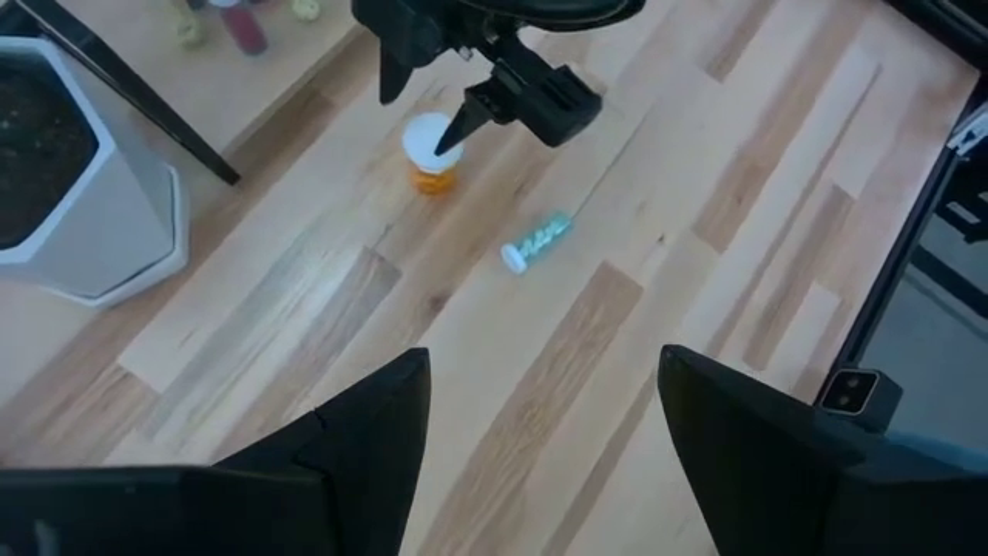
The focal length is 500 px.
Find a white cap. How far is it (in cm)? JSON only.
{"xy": [426, 125], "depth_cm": 37.5}
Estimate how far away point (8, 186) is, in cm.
26.5
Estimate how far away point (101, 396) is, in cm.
37.1
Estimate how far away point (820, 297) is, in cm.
47.1
